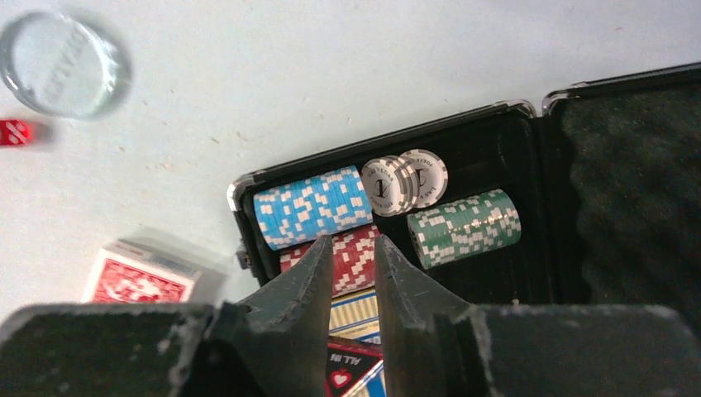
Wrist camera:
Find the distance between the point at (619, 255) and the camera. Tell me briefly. 22.3 centimetres, roughly.
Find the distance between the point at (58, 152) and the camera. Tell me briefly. 24.0 centimetres, roughly.
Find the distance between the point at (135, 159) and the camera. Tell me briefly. 24.6 centimetres, roughly.
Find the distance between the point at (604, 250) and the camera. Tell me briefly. 23.2 centimetres, roughly.
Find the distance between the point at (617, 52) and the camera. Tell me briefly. 26.4 centimetres, roughly.
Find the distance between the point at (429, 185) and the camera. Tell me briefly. 24.2 centimetres, roughly.
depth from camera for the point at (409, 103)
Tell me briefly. Roughly 25.7 centimetres from the viewpoint.
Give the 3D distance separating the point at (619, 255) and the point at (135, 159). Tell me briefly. About 32.8 centimetres, straight-line.
